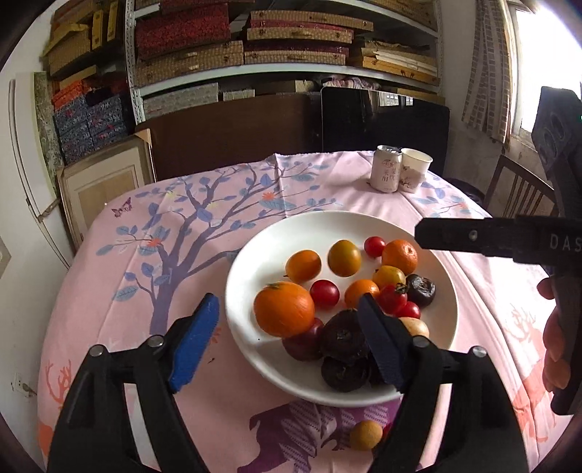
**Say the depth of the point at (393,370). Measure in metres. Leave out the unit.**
0.067

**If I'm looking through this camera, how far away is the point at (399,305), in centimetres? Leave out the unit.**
18.3

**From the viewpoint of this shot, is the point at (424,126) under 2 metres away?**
Yes.

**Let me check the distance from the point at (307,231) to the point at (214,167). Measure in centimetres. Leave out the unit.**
91.9

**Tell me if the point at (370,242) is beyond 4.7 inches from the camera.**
Yes.

